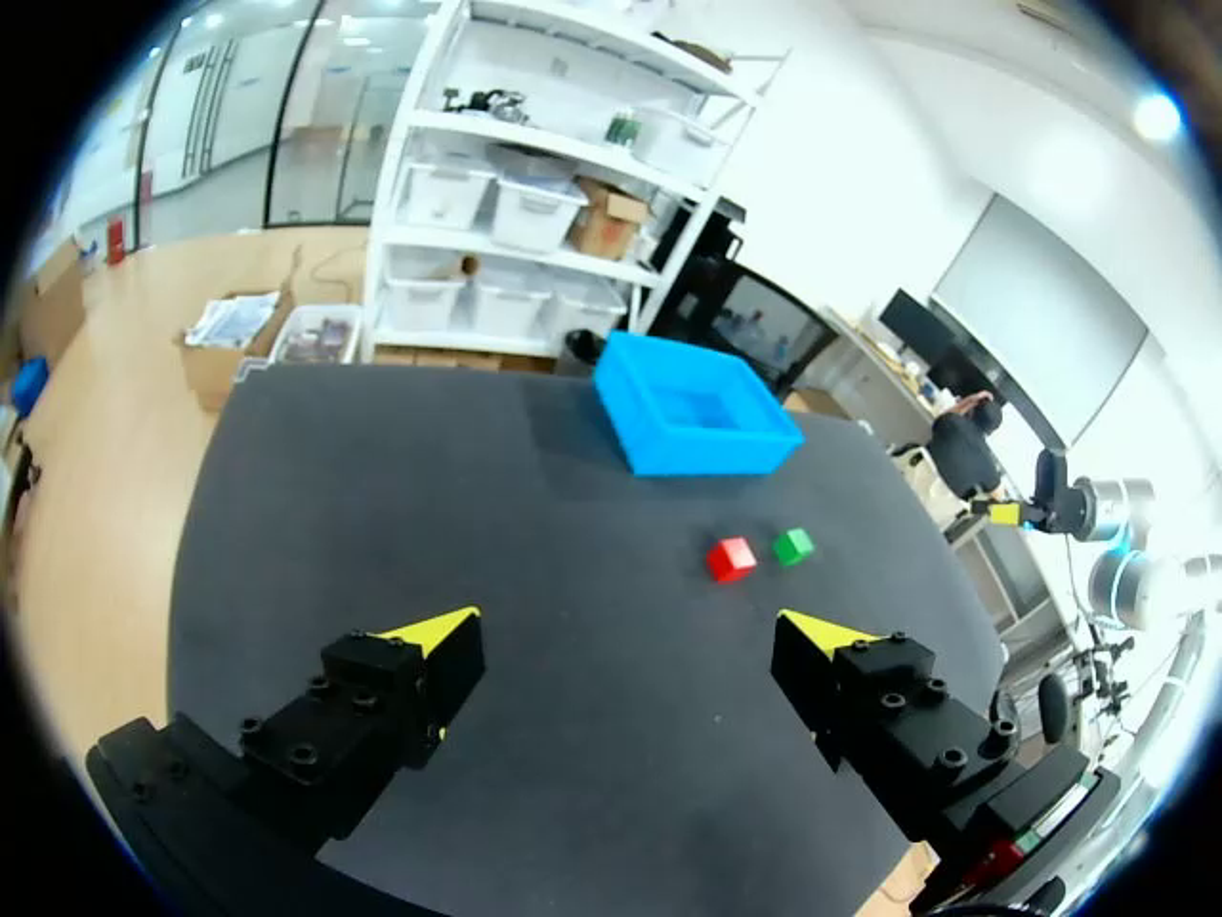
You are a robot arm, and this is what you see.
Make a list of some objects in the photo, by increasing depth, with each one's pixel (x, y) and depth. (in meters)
red cube: [730, 560]; 0.348 m
green cube: [795, 545]; 0.401 m
blue plastic bin: [673, 407]; 0.527 m
clear plastic storage box: [445, 191]; 0.976 m
clear plastic storage box: [533, 214]; 1.078 m
white storage shelf: [478, 239]; 1.105 m
clear plastic storage box: [422, 287]; 1.164 m
cardboard box: [606, 228]; 1.265 m
clear plastic storage box: [510, 297]; 1.350 m
cardboard box: [424, 356]; 1.389 m
cardboard box: [474, 360]; 1.493 m
clear plastic storage box: [589, 302]; 1.531 m
cardboard box: [526, 363]; 1.664 m
black computer monitor: [955, 373]; 2.140 m
black computer monitor: [919, 329]; 2.328 m

